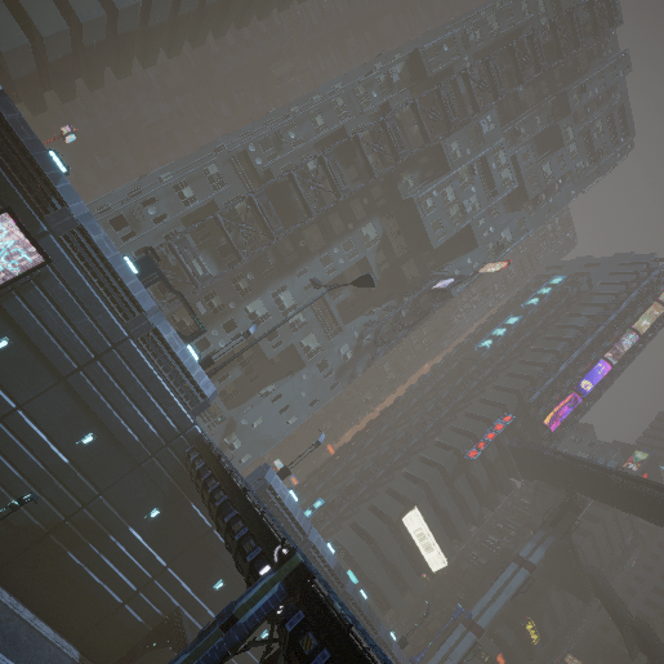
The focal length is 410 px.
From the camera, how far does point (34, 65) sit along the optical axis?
104 feet

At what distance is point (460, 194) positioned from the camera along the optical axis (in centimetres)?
4678

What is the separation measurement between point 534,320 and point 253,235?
50.3 metres

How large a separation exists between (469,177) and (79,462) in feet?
150

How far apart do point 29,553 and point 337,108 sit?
4300 centimetres

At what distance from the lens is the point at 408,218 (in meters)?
45.8

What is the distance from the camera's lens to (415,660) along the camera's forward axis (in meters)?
35.4

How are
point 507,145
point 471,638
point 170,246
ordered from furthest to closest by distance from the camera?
point 507,145, point 471,638, point 170,246

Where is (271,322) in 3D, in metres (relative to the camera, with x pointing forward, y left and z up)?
(39.92, 6.00, 0.79)

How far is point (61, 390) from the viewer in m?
19.6

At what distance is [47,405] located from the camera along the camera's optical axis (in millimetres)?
19279

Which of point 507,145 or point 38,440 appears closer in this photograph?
point 38,440

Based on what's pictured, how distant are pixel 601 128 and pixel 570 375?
3612 cm

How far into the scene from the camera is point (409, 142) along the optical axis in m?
44.9

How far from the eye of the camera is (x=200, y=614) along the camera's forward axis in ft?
77.6

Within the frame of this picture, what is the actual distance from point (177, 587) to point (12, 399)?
14.0 meters

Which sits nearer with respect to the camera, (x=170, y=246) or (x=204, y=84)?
(x=170, y=246)

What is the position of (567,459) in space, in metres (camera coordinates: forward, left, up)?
(48.19, -26.83, -14.75)

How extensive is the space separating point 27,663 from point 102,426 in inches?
423

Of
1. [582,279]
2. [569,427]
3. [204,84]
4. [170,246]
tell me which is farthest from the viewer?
[582,279]

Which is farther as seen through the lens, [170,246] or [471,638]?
[471,638]

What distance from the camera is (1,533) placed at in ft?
61.0

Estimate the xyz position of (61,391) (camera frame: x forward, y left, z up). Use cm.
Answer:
(1955, 1349, -297)
